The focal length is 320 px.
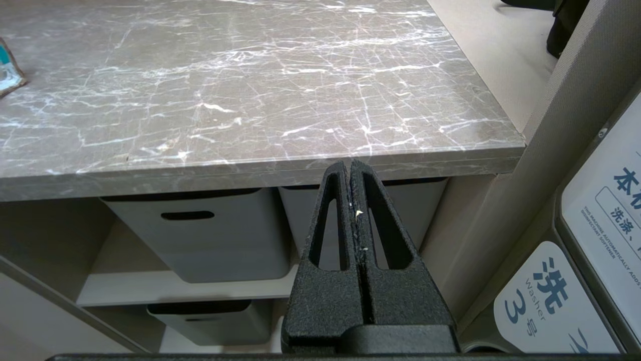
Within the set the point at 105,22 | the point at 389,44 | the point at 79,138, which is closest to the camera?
the point at 79,138

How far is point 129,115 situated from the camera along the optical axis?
0.372m

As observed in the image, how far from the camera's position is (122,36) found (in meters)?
0.530

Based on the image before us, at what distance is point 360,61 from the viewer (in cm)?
42.6

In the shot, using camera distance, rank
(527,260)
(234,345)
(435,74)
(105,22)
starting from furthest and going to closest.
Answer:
(234,345)
(105,22)
(435,74)
(527,260)

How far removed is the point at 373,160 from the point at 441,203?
0.796 ft

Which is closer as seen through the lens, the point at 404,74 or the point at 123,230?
the point at 404,74

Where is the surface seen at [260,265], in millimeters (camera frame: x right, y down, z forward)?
(-115, 164, 623)

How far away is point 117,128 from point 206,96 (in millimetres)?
103

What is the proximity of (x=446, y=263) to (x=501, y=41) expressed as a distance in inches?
13.31

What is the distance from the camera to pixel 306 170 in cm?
31.5

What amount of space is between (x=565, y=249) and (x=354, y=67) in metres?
0.299

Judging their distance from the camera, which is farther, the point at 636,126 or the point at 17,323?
the point at 17,323

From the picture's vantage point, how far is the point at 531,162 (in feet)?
1.054

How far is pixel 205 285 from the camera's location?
0.671 meters

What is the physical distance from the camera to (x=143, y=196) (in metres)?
0.450

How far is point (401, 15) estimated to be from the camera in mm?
528

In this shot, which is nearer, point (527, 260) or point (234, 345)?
point (527, 260)

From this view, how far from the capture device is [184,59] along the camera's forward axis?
18.16 inches

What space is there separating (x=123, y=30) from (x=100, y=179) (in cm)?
36.5

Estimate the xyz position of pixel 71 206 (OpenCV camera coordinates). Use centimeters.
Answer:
(-50.8, 5.5, 66.0)

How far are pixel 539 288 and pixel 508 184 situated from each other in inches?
4.53

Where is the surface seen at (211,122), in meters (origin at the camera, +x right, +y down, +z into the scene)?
(-0.118, -0.063, 0.353)
